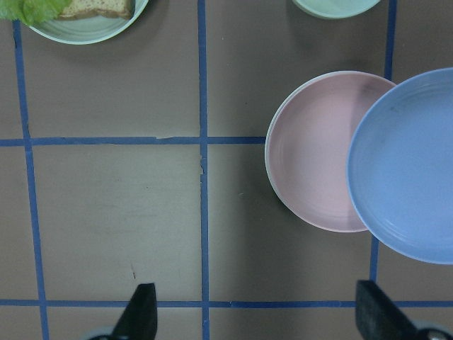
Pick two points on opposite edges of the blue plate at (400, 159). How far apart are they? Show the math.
Actual size ≈ 18.9 cm
Opposite edges: (399, 84), (399, 252)
Apparent size = 252 − 84 = 168 px
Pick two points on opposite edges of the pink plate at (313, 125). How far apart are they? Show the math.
Actual size ≈ 19.7 cm
Opposite edges: (308, 222), (338, 71)
Apparent size = √((338 − 308)² + (222 − 71)²) = 154 px
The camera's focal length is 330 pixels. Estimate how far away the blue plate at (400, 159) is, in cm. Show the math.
Depth = focal length × actual size ÷ apparent size = 330 × 18.9 ÷ 168 = 37.1 cm
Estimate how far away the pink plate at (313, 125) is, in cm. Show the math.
Depth = focal length × actual size ÷ apparent size = 330 × 19.7 ÷ 154 = 42.2 cm
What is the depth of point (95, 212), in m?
0.464
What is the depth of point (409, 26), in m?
0.421
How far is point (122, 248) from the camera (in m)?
0.472
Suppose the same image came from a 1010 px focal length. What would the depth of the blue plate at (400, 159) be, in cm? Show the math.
Depth = focal length × actual size ÷ apparent size = 1010 × 18.9 ÷ 168 = 113.6 cm
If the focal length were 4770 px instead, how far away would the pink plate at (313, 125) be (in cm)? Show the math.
Depth = focal length × actual size ÷ apparent size = 4770 × 19.7 ÷ 154 = 610.2 cm
